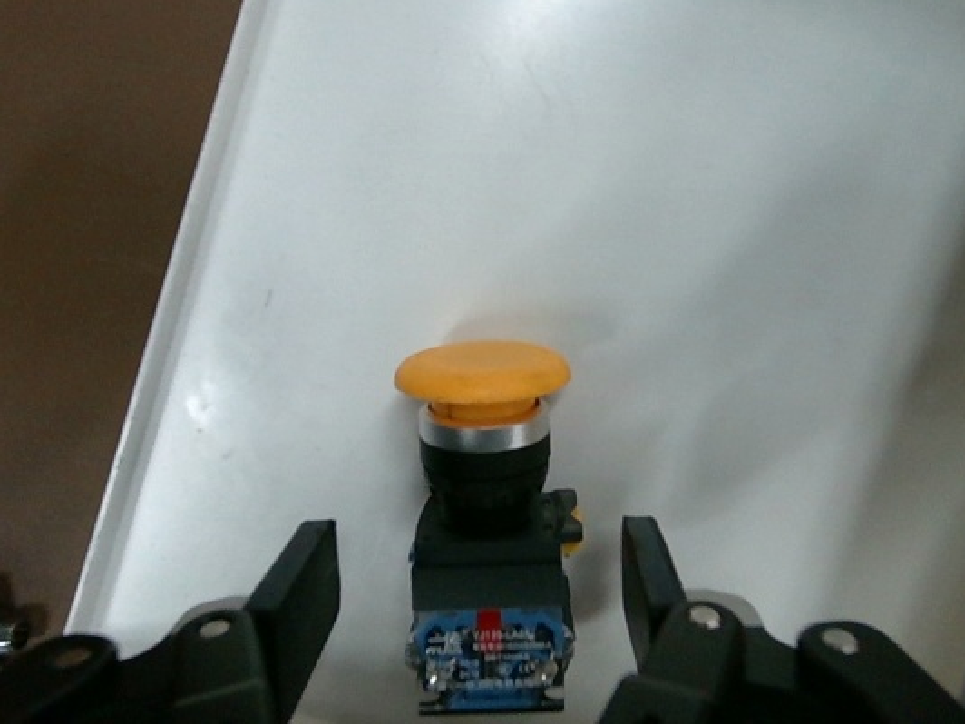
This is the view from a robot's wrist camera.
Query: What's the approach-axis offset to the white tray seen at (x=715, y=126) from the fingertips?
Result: Around 2.3 cm.
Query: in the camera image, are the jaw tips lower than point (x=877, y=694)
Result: No.
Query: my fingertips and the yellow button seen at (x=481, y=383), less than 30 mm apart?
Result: No.
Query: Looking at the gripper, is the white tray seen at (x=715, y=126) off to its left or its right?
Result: Right.
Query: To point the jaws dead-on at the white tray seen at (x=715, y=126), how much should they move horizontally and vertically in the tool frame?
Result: Right 5.9 cm and up 9.9 cm.
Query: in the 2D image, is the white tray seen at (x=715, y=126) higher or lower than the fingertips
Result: Higher.
